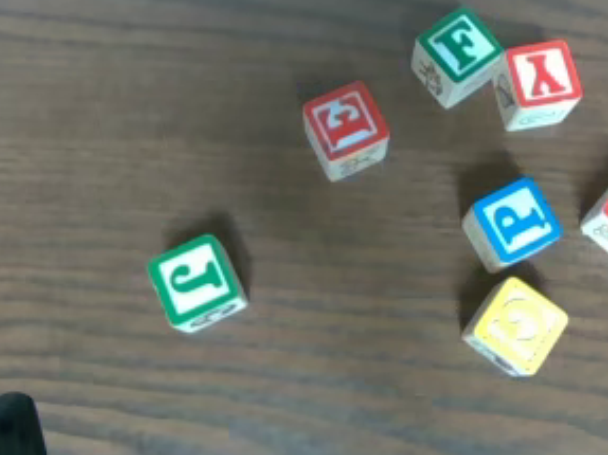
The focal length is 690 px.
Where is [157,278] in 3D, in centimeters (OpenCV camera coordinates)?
(-5.9, 2.1, 29.2)

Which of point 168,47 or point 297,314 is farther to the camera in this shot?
point 168,47

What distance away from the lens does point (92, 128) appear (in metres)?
0.341

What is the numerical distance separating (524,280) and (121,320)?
18.4 cm

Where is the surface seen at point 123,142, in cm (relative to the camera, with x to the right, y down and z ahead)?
(-8.5, -4.1, 33.8)

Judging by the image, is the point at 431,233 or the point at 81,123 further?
the point at 81,123

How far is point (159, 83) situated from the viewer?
34.4 centimetres

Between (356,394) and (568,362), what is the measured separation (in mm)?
97

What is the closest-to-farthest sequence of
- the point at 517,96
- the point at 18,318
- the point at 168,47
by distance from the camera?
the point at 517,96 → the point at 18,318 → the point at 168,47

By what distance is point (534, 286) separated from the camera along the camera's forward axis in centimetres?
31.2

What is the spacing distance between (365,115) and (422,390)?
0.408 ft

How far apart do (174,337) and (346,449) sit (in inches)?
3.55

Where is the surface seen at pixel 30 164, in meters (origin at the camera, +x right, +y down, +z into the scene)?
(-0.129, -0.031, 0.338)

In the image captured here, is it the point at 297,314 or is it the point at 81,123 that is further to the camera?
the point at 81,123

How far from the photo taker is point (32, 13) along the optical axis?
356mm

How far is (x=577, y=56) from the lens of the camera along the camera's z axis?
1.101ft

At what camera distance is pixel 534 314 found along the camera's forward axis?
0.279 meters

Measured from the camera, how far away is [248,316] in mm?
316

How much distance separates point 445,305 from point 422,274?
0.018 m

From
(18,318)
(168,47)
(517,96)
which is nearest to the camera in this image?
(517,96)

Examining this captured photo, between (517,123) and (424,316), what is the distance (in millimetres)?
102

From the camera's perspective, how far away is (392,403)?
305 mm

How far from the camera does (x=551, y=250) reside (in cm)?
31.5
